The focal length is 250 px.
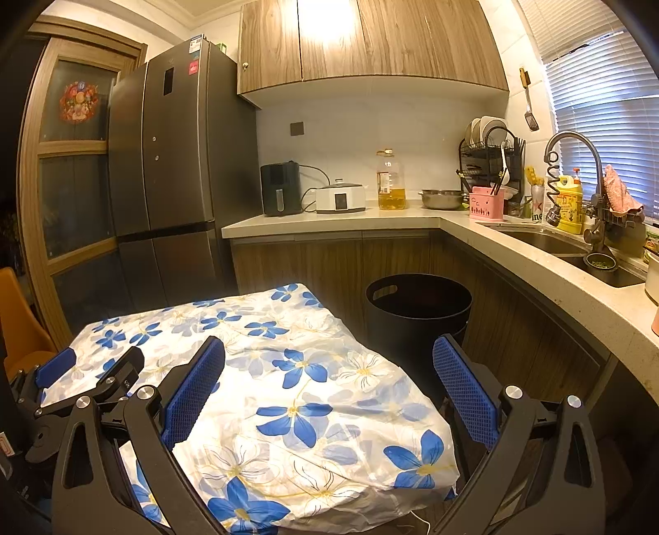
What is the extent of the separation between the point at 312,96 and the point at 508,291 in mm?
1474

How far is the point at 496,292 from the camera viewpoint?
562 mm

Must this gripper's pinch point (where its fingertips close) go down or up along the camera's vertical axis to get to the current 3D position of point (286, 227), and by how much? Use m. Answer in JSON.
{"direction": "up", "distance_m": 0.216}

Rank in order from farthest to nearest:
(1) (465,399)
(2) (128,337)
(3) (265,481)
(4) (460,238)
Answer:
(4) (460,238)
(2) (128,337)
(3) (265,481)
(1) (465,399)

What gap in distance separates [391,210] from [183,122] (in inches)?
43.44

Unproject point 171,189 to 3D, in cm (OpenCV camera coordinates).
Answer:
(-70.4, -36.0, 95.2)

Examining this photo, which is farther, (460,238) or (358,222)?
(358,222)

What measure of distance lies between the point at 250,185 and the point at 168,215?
56.8cm

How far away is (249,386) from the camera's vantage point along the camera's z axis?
362mm

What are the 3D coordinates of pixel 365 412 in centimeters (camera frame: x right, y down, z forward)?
(5.1, 19.6, 30.7)

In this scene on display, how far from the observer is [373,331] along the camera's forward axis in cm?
47.1

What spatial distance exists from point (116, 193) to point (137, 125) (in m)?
0.39

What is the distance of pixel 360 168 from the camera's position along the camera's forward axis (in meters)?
1.49

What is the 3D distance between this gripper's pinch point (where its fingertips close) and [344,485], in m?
0.24

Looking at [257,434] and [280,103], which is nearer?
[257,434]

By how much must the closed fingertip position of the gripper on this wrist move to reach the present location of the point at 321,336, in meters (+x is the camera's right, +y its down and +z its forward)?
(-0.015, 0.099, 0.375)

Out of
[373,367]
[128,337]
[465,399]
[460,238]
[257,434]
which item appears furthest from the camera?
[460,238]

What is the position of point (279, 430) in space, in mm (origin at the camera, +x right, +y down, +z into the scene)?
(-65, 219, 291)

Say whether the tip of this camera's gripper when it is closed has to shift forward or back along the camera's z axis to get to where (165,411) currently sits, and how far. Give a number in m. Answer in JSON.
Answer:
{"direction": "back", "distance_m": 0.068}

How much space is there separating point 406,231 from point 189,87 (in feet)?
3.87

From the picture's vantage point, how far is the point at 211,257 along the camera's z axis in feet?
3.40

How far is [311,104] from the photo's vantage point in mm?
1395

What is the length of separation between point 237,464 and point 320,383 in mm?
182

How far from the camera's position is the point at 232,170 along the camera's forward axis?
1197mm

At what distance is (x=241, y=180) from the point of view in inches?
51.44

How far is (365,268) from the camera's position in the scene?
3.648ft

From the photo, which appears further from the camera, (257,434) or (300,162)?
(300,162)
